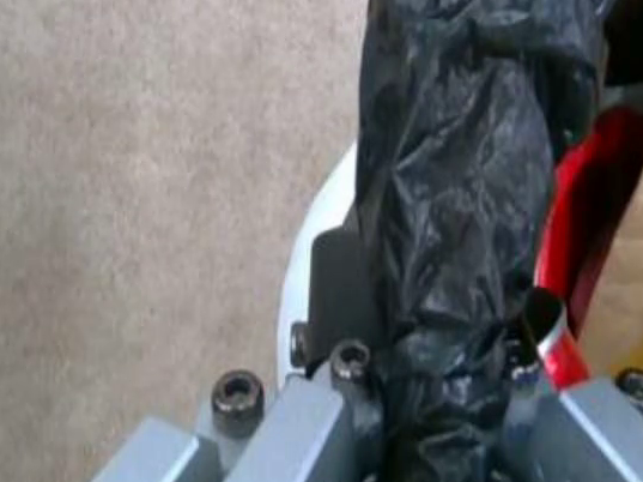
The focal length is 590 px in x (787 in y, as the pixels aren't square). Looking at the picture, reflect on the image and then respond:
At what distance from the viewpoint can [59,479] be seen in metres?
0.475

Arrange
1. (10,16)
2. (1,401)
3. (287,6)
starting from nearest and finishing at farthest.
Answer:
(1,401) → (10,16) → (287,6)

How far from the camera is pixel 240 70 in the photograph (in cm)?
63.5

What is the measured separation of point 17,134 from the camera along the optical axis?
561mm

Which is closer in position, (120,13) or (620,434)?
(620,434)

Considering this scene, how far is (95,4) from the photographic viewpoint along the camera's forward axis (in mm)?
626

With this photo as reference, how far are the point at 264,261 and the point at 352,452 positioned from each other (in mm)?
477

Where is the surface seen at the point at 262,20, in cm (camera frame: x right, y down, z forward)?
(-6.6, -18.8, 66.4)

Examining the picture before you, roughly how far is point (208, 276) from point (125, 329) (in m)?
0.082

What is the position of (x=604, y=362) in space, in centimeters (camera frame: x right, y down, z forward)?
(8.5, 2.7, 17.4)

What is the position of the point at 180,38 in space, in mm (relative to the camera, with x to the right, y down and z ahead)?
(-152, -164, 633)

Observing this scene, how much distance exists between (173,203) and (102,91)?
0.118 m

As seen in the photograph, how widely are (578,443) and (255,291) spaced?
483 mm

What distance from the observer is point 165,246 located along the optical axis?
554mm

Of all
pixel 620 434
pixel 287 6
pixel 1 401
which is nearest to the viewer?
pixel 620 434

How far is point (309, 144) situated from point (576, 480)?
54.9 cm

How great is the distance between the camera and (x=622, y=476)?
0.248 feet

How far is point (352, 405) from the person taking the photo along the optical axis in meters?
0.101

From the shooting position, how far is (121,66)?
60.7 centimetres

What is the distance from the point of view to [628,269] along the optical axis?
163 mm

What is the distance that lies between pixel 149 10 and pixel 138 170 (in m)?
0.151

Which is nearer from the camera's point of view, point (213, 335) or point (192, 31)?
point (213, 335)

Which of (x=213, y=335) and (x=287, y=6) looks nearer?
(x=213, y=335)
